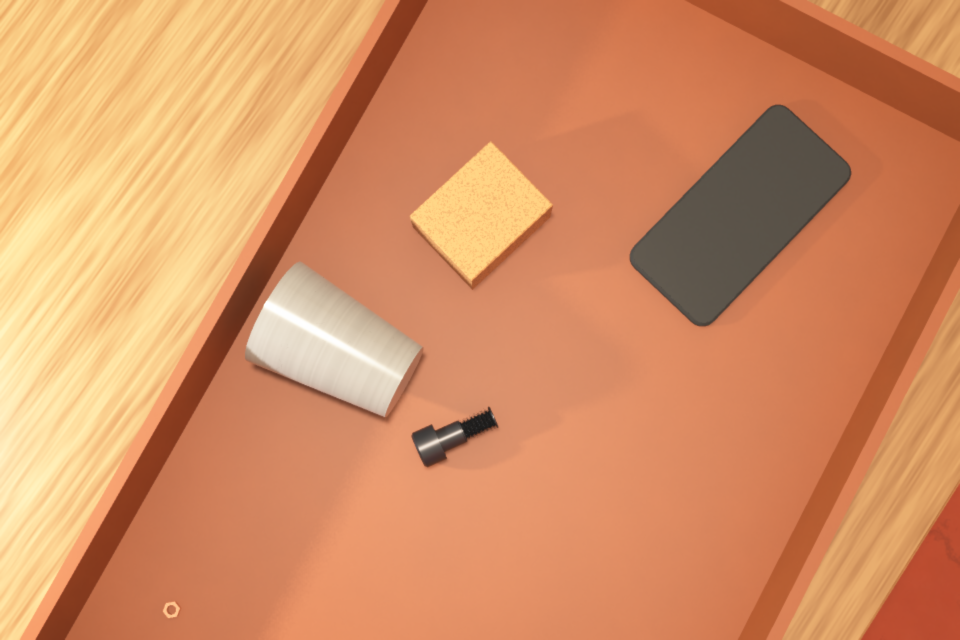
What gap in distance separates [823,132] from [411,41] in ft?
0.942

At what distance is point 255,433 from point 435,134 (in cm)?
23.5

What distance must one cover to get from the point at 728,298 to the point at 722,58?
16.7 centimetres

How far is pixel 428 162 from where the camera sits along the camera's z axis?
0.925 meters

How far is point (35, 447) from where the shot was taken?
0.905 meters

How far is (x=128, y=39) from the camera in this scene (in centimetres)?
94.0

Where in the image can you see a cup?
[332,342]

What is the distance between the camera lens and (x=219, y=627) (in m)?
0.887

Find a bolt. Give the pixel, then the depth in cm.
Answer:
[449,436], 88.1 cm

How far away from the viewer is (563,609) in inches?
34.91

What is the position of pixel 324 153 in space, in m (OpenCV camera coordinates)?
(-0.100, -0.108, 0.881)

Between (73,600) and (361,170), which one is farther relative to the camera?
(361,170)

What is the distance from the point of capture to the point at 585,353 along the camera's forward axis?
0.908 metres

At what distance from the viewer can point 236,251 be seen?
921 millimetres

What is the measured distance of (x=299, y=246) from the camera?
918 mm

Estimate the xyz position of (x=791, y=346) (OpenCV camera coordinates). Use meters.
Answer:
(0.207, 0.018, 0.907)

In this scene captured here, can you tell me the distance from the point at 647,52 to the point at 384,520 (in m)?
0.363
